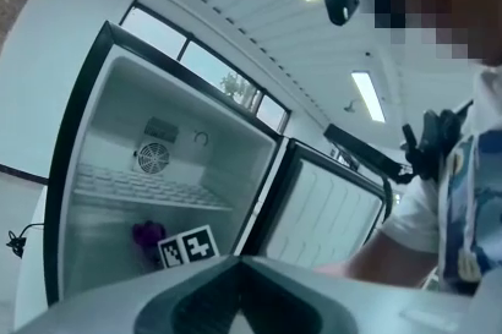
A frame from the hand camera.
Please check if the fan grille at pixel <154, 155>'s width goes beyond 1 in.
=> yes
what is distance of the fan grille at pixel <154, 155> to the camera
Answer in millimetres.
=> 434 mm
